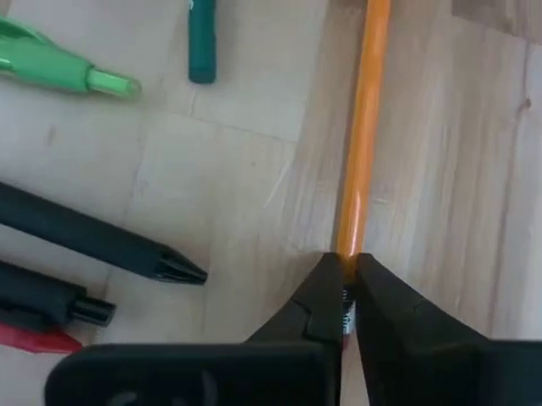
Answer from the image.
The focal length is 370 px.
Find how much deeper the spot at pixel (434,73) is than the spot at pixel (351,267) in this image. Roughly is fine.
3 centimeters.
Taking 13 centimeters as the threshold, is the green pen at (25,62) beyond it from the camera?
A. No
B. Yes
A.
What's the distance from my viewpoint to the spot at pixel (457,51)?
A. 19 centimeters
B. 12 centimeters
B.
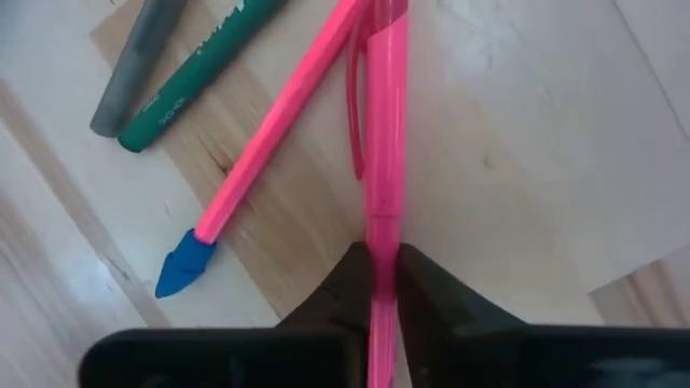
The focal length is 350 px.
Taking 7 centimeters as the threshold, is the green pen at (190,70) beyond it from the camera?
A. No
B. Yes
B.
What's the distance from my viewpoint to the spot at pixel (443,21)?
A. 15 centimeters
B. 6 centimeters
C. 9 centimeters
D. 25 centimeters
C.
